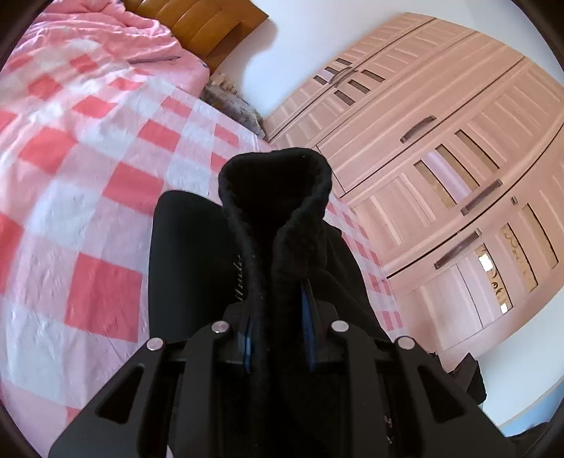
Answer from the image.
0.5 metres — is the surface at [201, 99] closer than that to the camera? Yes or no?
No
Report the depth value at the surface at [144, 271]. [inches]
5.7 inches
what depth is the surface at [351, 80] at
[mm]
1079 millimetres
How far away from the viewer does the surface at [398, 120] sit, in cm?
79.0 centimetres
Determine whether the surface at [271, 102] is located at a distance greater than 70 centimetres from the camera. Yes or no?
Yes
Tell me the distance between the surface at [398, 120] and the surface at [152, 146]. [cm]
98.0 centimetres
